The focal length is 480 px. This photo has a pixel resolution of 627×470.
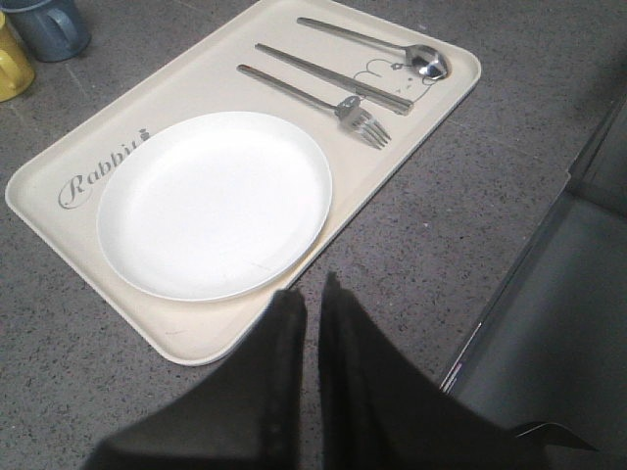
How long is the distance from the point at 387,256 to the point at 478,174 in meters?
0.106

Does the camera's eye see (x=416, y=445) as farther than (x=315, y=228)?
No

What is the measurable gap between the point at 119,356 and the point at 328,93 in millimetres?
290

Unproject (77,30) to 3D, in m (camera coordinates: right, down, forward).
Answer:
(-0.252, -0.195, 0.516)

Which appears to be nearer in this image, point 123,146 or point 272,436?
point 272,436

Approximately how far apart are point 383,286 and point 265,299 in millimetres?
83

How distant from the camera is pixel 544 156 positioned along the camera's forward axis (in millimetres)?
393

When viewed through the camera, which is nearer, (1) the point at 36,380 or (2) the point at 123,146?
(1) the point at 36,380

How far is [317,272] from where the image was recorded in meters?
0.350

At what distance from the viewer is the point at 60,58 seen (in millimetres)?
533

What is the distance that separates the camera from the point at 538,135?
406 mm

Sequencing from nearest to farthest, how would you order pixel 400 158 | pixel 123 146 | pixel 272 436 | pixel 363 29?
pixel 272 436
pixel 400 158
pixel 123 146
pixel 363 29

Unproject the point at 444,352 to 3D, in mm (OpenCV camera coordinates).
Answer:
(83, 89, 308)

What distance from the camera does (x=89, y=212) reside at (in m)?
0.401

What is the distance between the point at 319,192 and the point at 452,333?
143mm

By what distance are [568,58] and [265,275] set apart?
0.354 metres

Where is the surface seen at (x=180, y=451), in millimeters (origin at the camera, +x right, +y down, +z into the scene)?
(-15, 27, 56)

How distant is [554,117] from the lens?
41.6cm

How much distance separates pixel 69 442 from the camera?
0.975 feet

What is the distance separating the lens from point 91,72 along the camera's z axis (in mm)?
520

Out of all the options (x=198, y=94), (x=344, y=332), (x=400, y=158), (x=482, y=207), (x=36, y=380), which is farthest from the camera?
(x=198, y=94)

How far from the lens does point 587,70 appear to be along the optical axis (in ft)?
1.464

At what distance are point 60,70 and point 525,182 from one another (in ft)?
1.591
